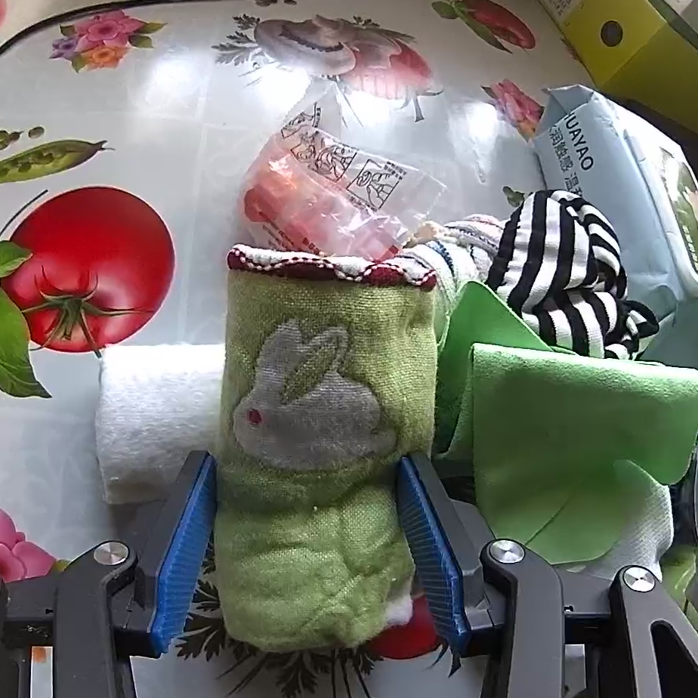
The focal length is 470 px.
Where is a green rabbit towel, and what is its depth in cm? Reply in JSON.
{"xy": [328, 378], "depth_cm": 10.4}
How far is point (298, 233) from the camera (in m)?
0.149
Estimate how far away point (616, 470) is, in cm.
12.9
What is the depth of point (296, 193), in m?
0.150
